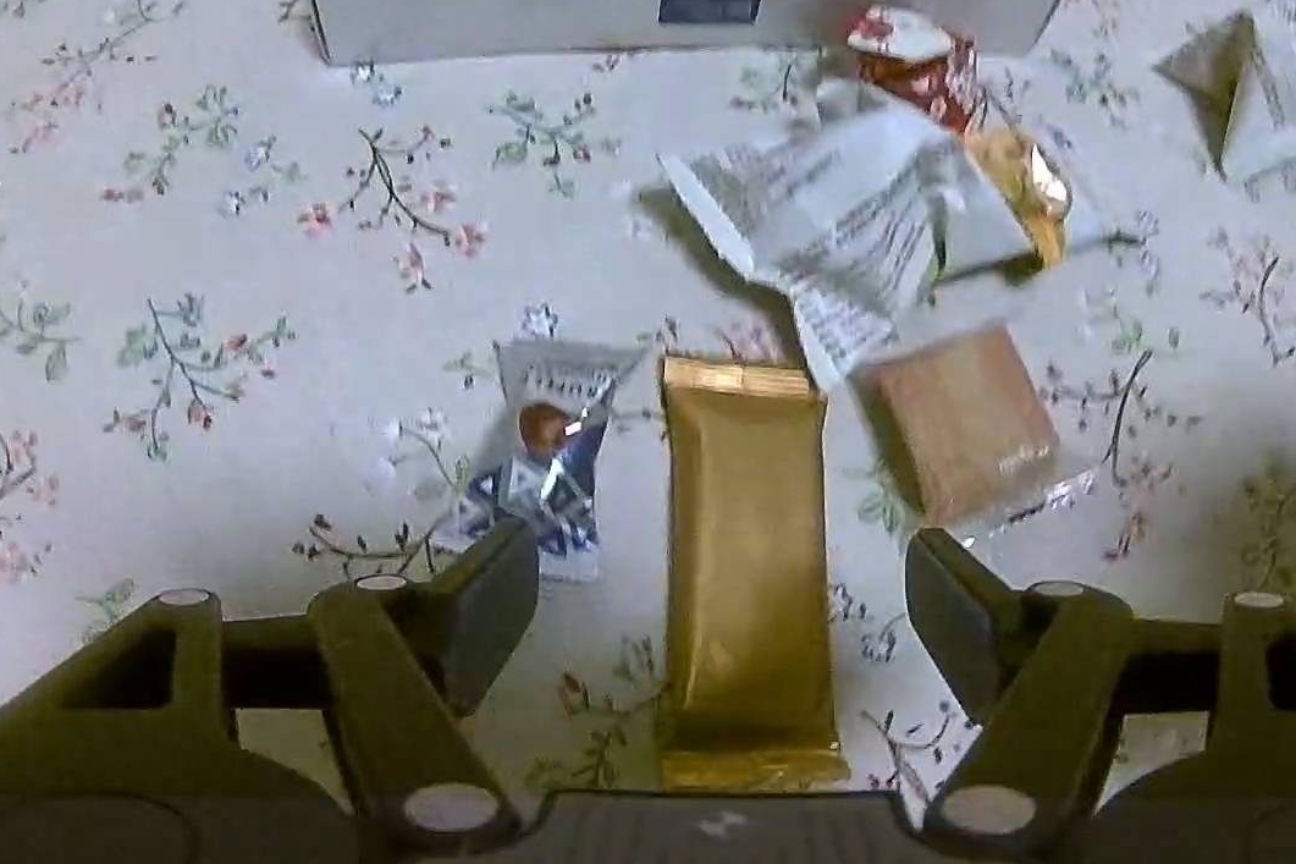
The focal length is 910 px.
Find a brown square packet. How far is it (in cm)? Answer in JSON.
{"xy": [964, 434], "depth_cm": 20.9}
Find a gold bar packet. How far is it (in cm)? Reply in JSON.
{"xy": [746, 581], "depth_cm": 19.4}
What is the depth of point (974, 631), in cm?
10.6
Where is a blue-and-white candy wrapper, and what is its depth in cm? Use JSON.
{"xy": [551, 446], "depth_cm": 20.0}
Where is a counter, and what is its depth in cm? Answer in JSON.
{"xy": [78, 232], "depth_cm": 21.7}
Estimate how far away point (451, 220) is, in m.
0.24
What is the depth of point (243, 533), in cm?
19.0
